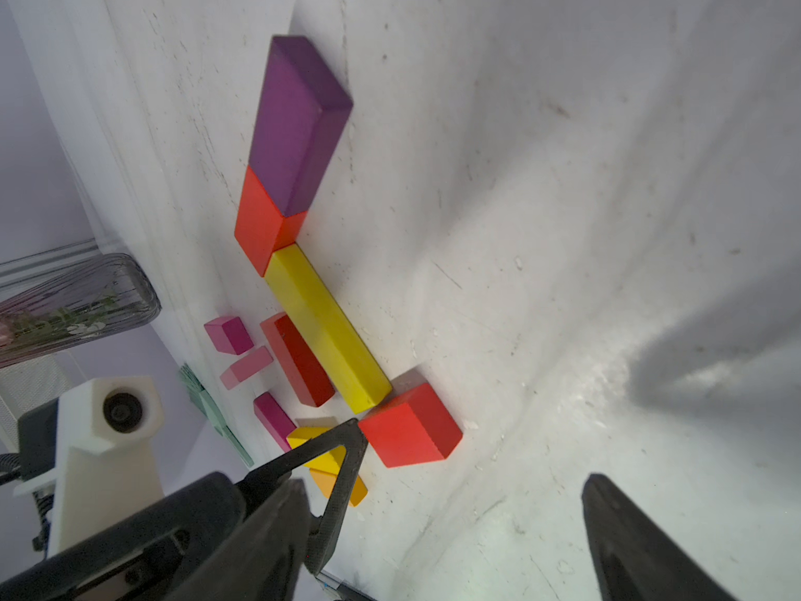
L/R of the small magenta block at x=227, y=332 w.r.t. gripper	left
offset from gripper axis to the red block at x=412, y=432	1.5 cm left; 3.7 cm down
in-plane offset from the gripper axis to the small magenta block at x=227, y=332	18.4 cm left; 7.1 cm down
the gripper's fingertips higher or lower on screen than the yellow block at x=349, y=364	lower
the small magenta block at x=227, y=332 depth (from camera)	29.9 cm
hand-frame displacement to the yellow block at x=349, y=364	4.8 cm left; 2.1 cm down; 8.2 cm forward
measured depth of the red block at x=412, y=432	16.2 cm
